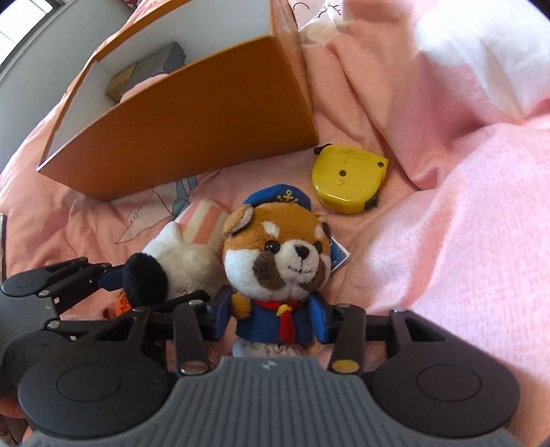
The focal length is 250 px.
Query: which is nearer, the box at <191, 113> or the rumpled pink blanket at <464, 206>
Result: rumpled pink blanket
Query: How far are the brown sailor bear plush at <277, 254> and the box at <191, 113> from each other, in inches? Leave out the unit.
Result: 4.5
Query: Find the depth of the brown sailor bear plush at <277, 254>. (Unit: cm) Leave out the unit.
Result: 12.4
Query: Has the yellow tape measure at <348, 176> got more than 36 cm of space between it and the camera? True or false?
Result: false
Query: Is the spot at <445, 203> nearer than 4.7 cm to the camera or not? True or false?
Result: false
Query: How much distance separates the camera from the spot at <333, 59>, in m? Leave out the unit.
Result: 0.224
